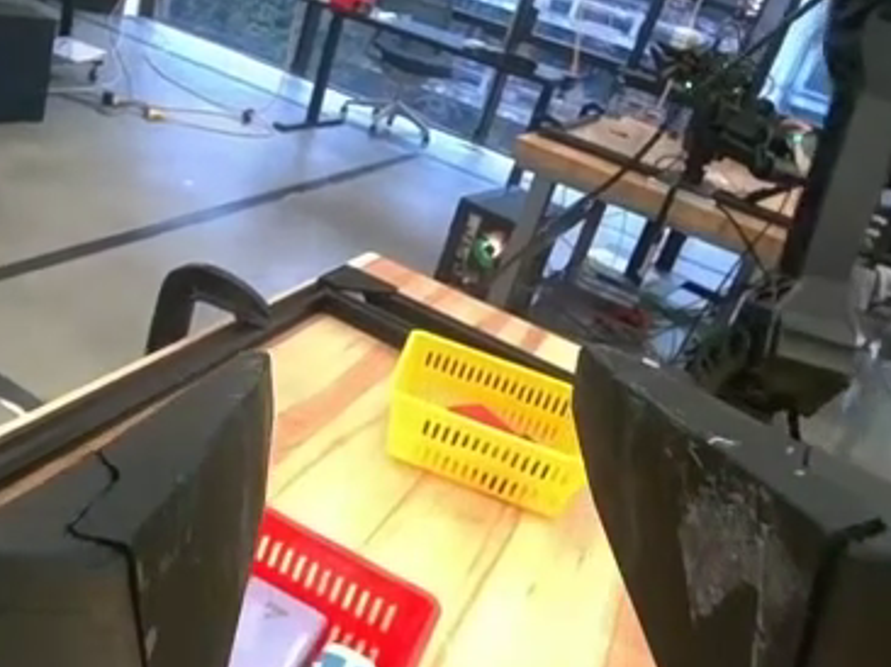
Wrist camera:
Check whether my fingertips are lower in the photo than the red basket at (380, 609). no
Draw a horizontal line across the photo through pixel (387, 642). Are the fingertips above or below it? above
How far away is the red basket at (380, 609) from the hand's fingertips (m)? 0.307 m
